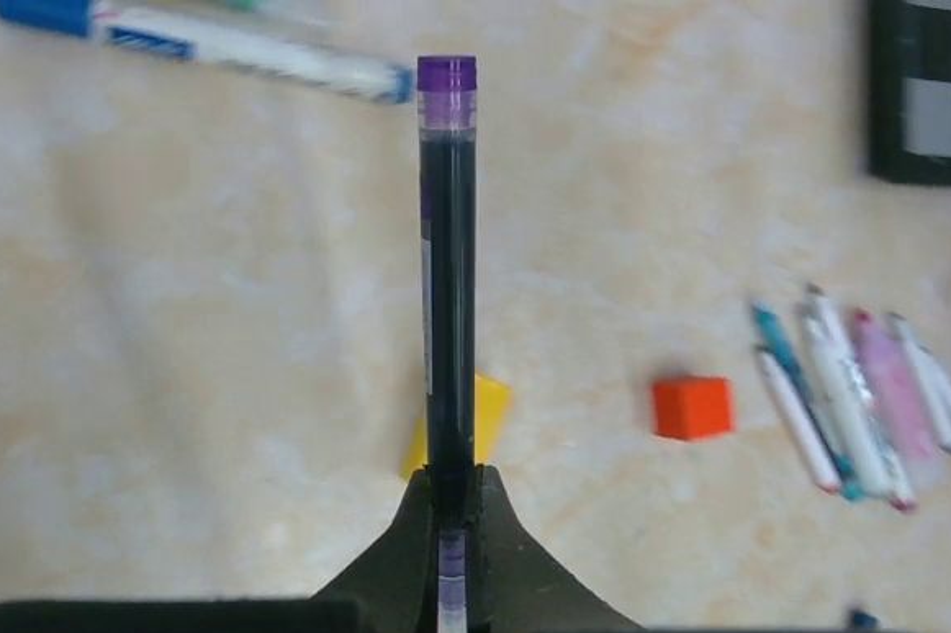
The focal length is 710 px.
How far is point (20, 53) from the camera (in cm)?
24.3
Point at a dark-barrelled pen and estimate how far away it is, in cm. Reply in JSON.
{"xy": [449, 295], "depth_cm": 11.9}
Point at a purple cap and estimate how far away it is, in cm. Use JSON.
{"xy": [446, 84], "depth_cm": 10.3}
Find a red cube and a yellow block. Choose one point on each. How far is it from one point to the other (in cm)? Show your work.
Red cube: at (691, 408), depth ≈ 30.6 cm
Yellow block: at (495, 411), depth ≈ 27.9 cm
Offset in the image plane ≈ 8.6 cm
Depth offset = 30.6 - 27.9 = 2.7 cm
Distance = √(offset in the image plane² + depth offset²) = √(8.6² + 2.7²) = 9.0 cm
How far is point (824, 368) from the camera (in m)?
0.35
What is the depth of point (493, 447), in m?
0.30
